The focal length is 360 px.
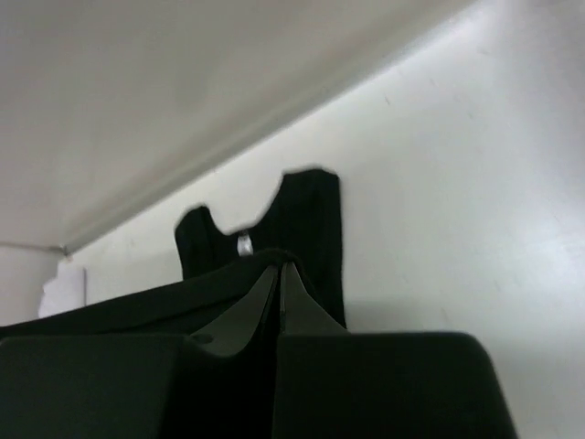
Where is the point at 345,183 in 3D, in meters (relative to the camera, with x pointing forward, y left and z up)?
(0.361, -0.051, 0.039)

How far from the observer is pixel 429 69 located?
32.9cm

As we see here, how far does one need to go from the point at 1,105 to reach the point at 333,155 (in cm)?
35.1

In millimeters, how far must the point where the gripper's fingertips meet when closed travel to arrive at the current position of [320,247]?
215

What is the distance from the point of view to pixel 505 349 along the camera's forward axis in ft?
0.831

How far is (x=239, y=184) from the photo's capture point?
45.6 centimetres

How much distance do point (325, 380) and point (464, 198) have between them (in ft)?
0.962

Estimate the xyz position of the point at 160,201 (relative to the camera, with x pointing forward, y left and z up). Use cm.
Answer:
(55.9, 20.8, 3.3)

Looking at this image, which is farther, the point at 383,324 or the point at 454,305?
the point at 383,324

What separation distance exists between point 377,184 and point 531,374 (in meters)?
0.190

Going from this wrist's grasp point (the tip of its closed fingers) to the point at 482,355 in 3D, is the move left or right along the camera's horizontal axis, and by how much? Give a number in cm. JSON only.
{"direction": "right", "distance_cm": 2.2}

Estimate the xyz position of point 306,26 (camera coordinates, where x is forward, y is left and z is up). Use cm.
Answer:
(33.2, -1.2, 18.3)

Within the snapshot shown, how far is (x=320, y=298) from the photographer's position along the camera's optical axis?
347 mm

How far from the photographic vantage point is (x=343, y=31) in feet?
1.130

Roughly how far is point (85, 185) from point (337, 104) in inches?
16.53

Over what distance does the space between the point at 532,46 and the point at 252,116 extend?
295 millimetres

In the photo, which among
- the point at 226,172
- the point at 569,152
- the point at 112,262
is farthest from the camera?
the point at 112,262

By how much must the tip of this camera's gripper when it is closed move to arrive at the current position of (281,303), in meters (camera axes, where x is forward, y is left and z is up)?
(-0.049, -0.001, -0.003)

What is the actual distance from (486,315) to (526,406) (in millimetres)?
62

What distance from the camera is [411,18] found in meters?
0.338

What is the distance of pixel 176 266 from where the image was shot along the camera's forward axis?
1.647 feet

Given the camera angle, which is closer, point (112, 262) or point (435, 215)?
point (435, 215)

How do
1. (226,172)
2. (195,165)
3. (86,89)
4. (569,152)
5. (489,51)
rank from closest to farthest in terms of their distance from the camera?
(569,152), (489,51), (86,89), (226,172), (195,165)

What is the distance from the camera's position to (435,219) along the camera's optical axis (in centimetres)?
30.0

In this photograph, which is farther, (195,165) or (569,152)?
(195,165)

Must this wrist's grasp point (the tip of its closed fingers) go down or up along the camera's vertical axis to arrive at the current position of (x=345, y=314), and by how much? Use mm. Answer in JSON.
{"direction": "down", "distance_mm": 65}

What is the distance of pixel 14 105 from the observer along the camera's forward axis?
0.375 meters
